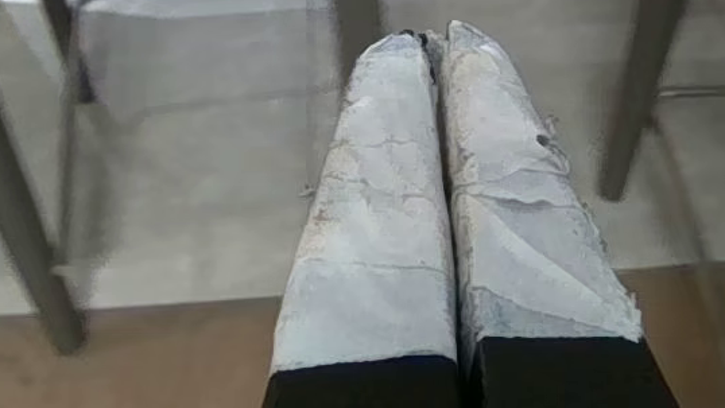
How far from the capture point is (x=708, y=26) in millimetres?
1202

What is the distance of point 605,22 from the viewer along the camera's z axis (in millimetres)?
1220

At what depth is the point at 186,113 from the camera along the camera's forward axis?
113.6 cm

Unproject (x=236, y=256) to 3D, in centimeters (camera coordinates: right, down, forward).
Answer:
(-13.8, 5.6, 98.2)

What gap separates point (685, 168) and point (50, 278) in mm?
711

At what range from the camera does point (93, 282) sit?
96.5 centimetres

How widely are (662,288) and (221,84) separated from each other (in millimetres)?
612

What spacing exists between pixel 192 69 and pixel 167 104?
0.076m

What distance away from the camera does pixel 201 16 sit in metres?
1.282

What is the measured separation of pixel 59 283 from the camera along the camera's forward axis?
32.80 inches

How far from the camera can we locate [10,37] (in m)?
1.270

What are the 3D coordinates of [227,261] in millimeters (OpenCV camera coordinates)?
(-147, 61, 976)

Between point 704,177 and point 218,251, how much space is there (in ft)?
1.851

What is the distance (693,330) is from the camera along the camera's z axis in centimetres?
89.7

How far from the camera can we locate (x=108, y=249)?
996mm

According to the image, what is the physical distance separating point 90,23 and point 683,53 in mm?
844

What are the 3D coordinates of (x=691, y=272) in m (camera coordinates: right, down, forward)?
(0.349, 0.070, 0.938)
